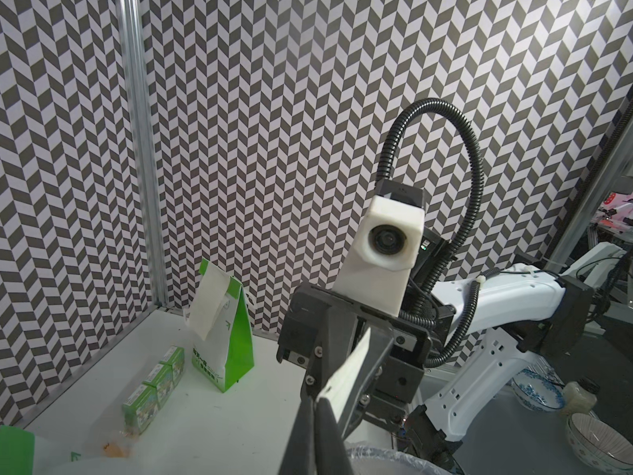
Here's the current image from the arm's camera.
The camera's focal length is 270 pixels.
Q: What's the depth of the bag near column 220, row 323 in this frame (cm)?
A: 53.7 cm.
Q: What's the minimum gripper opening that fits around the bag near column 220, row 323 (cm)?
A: 12.0 cm.
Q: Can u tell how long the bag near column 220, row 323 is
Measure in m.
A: 0.268 m.
